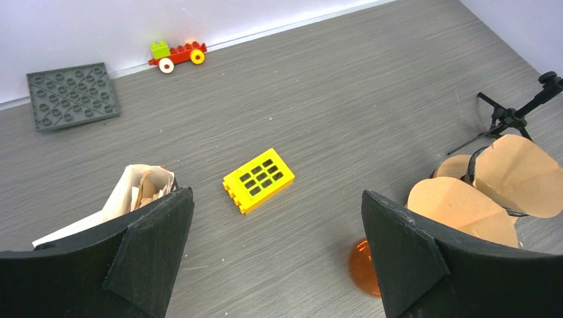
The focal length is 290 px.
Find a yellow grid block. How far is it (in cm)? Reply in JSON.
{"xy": [255, 182], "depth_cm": 45.9}
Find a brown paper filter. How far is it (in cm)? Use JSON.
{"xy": [444, 199], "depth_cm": 26.7}
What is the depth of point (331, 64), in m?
0.628
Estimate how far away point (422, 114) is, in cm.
58.3
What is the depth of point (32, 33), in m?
0.468
